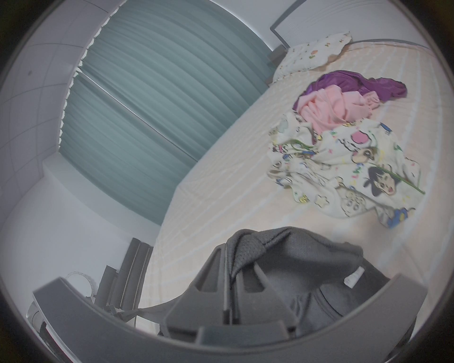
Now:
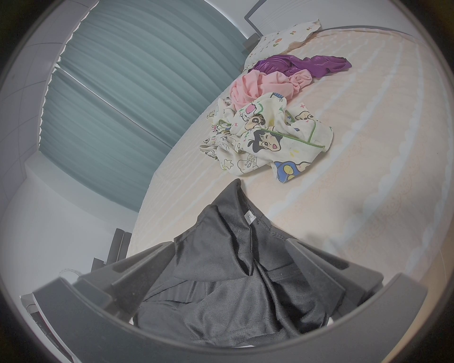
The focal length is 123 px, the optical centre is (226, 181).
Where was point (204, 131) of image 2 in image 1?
[245, 147]
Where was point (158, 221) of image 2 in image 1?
[193, 251]
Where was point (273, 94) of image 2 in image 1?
[380, 124]
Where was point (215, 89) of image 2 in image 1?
[242, 103]
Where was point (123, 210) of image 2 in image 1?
[141, 220]
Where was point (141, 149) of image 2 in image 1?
[164, 161]
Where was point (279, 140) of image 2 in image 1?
[396, 184]
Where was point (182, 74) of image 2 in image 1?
[208, 86]
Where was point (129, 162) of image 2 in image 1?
[151, 173]
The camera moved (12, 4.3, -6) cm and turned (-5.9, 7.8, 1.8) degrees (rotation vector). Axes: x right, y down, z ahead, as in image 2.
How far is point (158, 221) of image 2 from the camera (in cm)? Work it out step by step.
Match in image 1: (193, 251)
Lens distortion: too large to triangulate
Estimated depth ~ 45.4 cm
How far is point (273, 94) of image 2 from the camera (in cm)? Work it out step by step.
Match in image 1: (380, 124)
Lens distortion: too large to triangulate
Estimated depth ~ 15.9 cm
